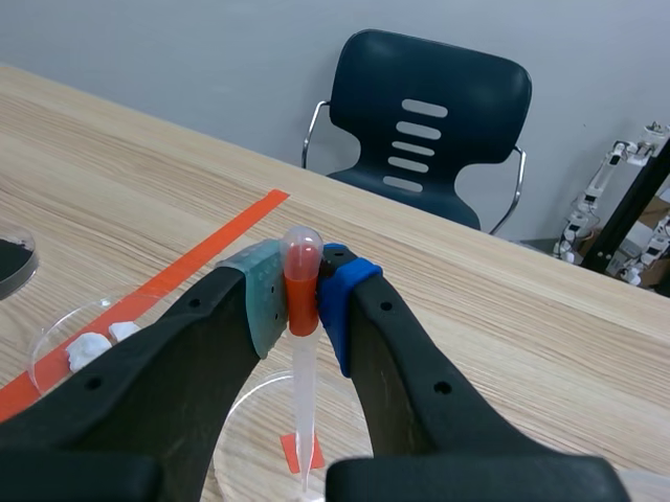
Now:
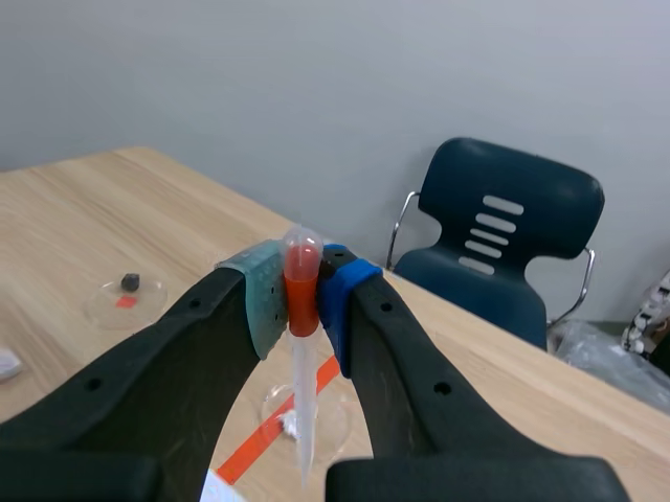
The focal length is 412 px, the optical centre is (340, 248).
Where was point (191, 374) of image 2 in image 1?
on the gripper
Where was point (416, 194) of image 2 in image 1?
[325, 103]
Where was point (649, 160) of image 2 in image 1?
[571, 57]
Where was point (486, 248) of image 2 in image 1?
[411, 163]
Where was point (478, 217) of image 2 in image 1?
[399, 125]
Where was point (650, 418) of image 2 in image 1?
[613, 294]
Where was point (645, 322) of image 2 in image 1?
[573, 234]
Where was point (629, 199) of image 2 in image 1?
[553, 103]
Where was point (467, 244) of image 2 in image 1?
[390, 160]
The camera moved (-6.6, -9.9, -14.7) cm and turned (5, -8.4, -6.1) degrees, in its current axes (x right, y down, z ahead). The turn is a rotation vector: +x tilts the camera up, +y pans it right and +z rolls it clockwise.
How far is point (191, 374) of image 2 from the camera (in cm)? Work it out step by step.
Same point in image 1: it moves with the camera, so can't triangulate
Estimated depth ≈ 7.5 cm
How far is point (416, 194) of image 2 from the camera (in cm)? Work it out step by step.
Same point in image 1: (325, 103)
Lens distortion: small
Corrected for the turn = (325, 103) rotated by (-5, 8.4, 6.1) degrees = (398, 144)
Disparity in y = 144 − 194 = -50 px
Pixels from centre = 144 − 248 = -104 px
Depth = (focal length × move down − pixels from centre × move ahead) ÷ disparity = (412 × (-9.9) − (-104) × (-14.7)) ÷ (-50) = (-4078.8 − 1528.8) ÷ (-50) = -5607.6 ÷ (-50) = 112.2 cm
